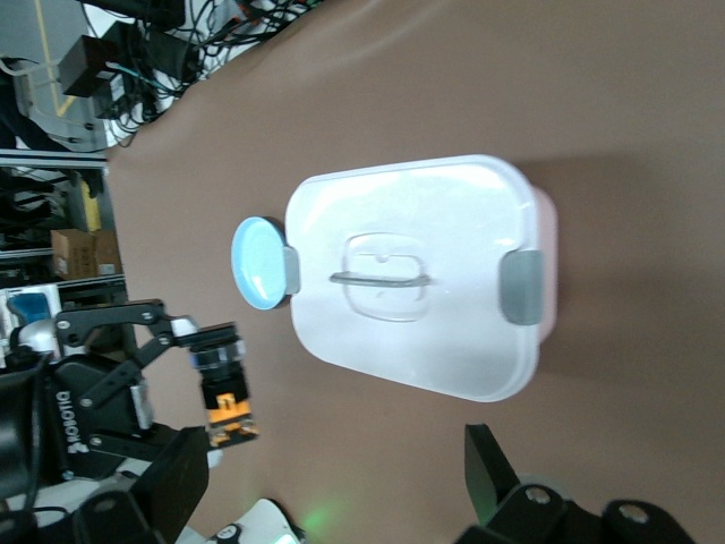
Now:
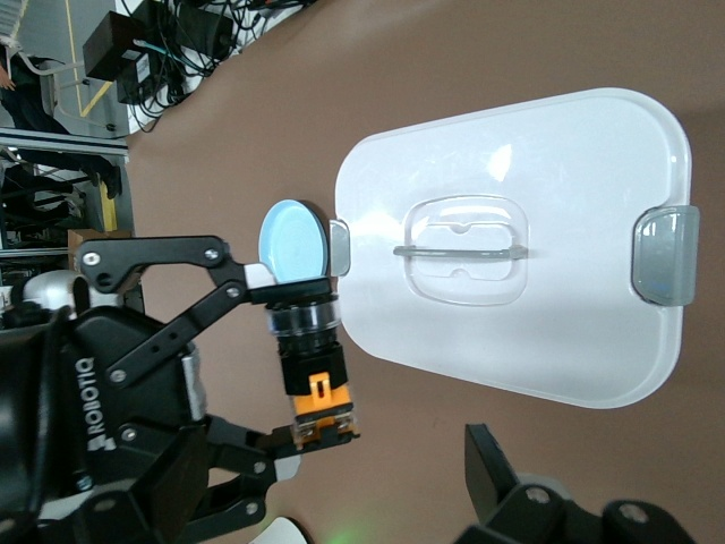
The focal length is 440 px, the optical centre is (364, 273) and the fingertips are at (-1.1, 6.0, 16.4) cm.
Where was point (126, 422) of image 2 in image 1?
[94, 433]
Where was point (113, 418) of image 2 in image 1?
[86, 431]
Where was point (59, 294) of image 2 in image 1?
[45, 338]
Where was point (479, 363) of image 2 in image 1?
[399, 366]
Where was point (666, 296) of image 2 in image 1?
[520, 318]
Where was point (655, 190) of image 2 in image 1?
[512, 238]
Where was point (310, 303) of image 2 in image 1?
[220, 345]
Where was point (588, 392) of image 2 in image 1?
[474, 390]
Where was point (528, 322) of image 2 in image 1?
[432, 334]
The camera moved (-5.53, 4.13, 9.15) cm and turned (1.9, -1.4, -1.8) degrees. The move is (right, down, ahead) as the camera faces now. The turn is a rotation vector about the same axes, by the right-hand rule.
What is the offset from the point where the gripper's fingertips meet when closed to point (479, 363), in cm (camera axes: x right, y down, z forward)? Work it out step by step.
In image 1: (399, 366)
Lens distortion: small
Corrected for the turn = (399, 366) rotated by (-1.9, 1.4, 1.8) degrees = (407, 383)
Parallax in x = 407 - 479 = -72 px
Pixels from centre = 407 - 364 = 43 px
Depth = (focal length * move right - pixels from centre * move ahead) / parallax = (440 * (-5.53) - 43 * 9.15) / (-72) = (-2433.2 - 393.45) / (-72) = -2826.65 / (-72) = 39.3 cm
Right of the camera = (x - centre x) * depth / focal length = (479 - 364) * 39.3 / 440 = 10.3 cm
Down from the camera = (y - centre y) * depth / focal length = (363 - 273) * 39.3 / 440 = 8.0 cm
Offset = (right, down, depth) - fingertips = (10.3, 8.0, 39.3) - (-1.1, 6.0, 16.4) = (11.4, 2.0, 22.9) cm
Is that point where the fingertips would close? no
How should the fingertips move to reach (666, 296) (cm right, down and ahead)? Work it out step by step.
In image 1: (520, 318)
Lens distortion: small
Corrected for the turn = (520, 318) rotated by (-1.9, 1.4, 1.8) degrees = (531, 338)
Parallax in x = 531 - 666 = -135 px
Pixels from centre = 531 - 364 = 167 px
Depth = (focal length * move right - pixels from centre * move ahead) / parallax = (440 * (-5.53) - 167 * 9.15) / (-135) = (-2433.2 - 1528.05) / (-135) = -3961.25 / (-135) = 29.3 cm
Right of the camera: about 20.3 cm
Down from the camera: about 1.5 cm
Offset = (right, down, depth) - fingertips = (20.3, 1.5, 29.3) - (-1.1, 6.0, 16.4) = (21.4, -4.5, 12.9) cm
Is that point where the fingertips would close? no
